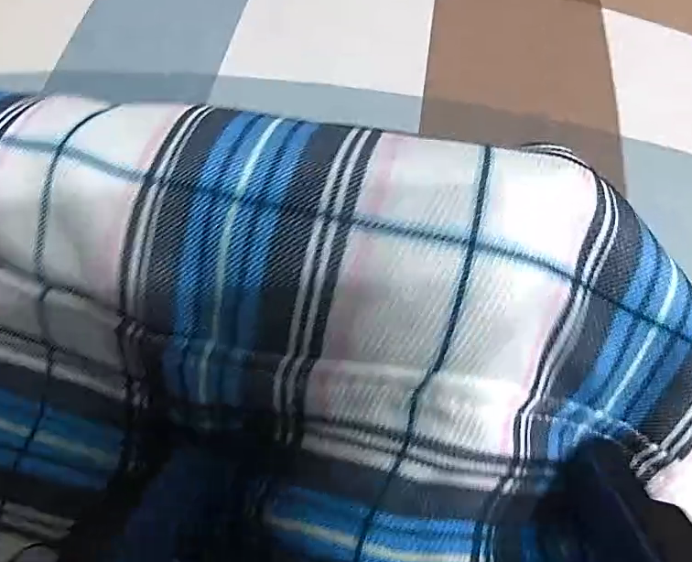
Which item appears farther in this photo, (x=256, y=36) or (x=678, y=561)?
(x=256, y=36)

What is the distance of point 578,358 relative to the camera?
0.096m

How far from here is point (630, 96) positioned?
0.597 ft

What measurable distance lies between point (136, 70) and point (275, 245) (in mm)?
119

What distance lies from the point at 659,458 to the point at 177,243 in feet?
0.352

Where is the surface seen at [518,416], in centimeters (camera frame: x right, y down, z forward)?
(3.0, 2.4, 9.5)

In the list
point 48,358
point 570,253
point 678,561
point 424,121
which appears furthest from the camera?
point 424,121

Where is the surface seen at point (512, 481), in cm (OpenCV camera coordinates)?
(3.0, 3.7, 9.7)

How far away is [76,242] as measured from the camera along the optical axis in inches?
4.27

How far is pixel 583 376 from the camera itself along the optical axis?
97 mm

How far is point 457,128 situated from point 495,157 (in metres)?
0.077

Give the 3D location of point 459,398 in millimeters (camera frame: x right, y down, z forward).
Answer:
(19, 20, 93)

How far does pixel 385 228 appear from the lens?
3.79 inches

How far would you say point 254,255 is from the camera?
0.101 meters

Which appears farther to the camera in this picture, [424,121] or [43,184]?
[424,121]

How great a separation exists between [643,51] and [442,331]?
0.173 m

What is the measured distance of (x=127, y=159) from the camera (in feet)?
0.343

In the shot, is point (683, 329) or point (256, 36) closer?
point (683, 329)

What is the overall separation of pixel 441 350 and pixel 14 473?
106 mm

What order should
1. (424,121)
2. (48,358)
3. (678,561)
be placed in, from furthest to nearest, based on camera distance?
(424,121), (48,358), (678,561)

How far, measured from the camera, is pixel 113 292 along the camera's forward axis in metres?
0.109

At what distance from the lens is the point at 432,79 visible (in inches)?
7.01

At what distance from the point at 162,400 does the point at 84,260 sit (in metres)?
0.034
